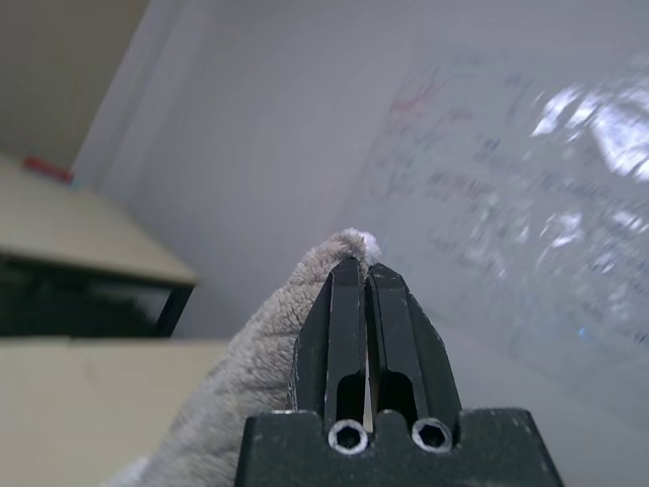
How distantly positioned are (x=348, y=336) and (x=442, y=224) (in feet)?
3.134

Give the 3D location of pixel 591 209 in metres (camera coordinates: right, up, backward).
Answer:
(0.562, 0.074, -0.827)

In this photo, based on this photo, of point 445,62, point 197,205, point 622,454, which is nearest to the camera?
point 622,454

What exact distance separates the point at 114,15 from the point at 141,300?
1228 millimetres

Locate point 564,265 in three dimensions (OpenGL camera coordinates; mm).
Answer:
(513, -43, -842)

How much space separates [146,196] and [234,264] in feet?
2.100

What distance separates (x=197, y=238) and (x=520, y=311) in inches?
44.28

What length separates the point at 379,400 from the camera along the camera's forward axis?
8.4 centimetres

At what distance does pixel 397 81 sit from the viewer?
3.660 feet

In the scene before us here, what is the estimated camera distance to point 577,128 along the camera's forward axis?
2.818ft

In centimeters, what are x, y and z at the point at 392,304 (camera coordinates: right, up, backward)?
(1.7, -1.5, -9.8)

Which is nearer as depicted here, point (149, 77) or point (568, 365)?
point (568, 365)

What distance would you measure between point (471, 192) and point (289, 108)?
67.9cm

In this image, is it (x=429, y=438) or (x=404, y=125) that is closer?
(x=429, y=438)

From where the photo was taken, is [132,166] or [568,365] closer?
[568,365]

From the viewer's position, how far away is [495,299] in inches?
35.73

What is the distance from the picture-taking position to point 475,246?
37.25 inches

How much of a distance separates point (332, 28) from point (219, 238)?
801 mm

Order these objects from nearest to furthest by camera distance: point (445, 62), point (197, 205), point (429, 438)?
point (429, 438), point (445, 62), point (197, 205)

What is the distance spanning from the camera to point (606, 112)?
83.3cm

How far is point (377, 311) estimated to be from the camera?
9.6 centimetres

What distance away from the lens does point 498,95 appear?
0.958 m

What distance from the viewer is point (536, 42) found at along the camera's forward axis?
925 millimetres
